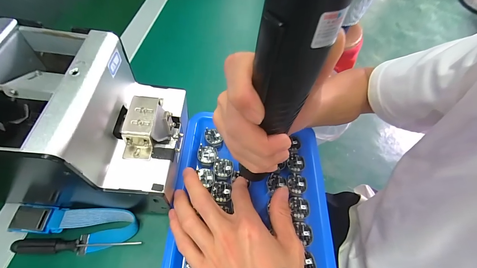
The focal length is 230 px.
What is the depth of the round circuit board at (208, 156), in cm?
29.6
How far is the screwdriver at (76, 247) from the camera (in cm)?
23.5
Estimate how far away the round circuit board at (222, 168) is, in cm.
29.3
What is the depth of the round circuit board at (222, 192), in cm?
27.6
